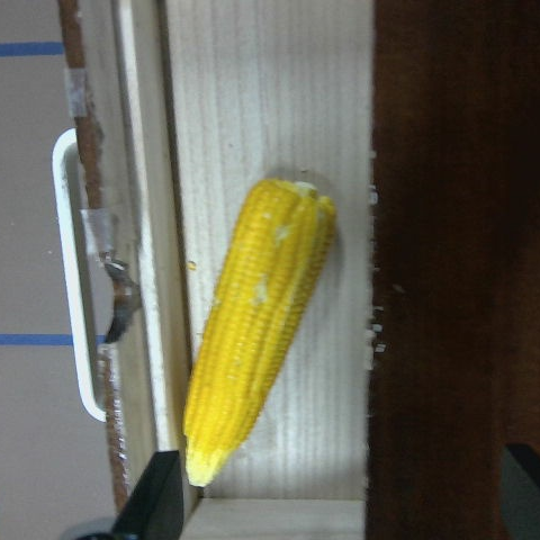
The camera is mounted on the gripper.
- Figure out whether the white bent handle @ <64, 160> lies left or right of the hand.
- Left
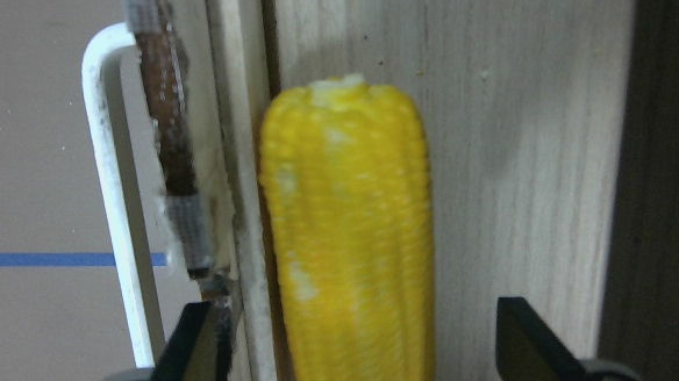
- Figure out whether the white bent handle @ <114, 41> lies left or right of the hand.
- Left
